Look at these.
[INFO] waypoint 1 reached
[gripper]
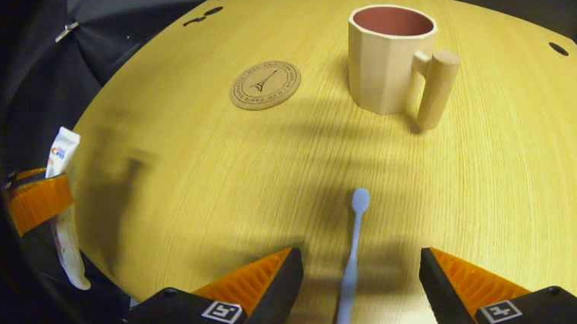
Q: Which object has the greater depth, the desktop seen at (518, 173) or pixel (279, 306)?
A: The desktop seen at (518, 173) is farther.
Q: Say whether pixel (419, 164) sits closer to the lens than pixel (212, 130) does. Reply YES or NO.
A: YES
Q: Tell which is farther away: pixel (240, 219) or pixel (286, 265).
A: Pixel (240, 219).
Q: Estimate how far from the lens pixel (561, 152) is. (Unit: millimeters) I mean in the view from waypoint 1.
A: Roughly 143 millimeters.
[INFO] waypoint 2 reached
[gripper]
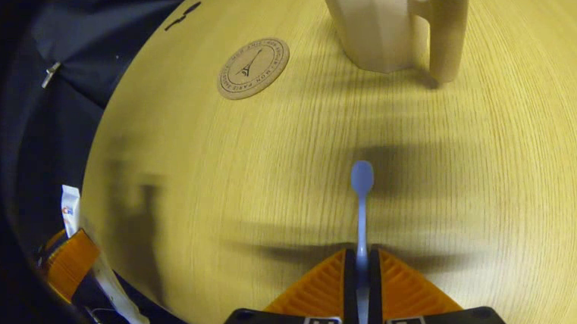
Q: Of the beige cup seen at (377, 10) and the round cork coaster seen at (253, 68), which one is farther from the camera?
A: I'd go with the round cork coaster.
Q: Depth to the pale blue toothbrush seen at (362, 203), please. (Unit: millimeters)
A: The pale blue toothbrush seen at (362, 203) sits about 155 millimeters away.
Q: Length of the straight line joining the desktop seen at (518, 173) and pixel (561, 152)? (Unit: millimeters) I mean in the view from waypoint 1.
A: It comes to 88 millimeters.
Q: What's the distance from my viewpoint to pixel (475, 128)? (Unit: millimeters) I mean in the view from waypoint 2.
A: I'd say 135 millimeters.
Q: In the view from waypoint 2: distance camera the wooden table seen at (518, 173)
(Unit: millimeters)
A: Close to 111 millimeters.
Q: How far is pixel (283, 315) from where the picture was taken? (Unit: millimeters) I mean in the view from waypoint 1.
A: That's 106 millimeters.
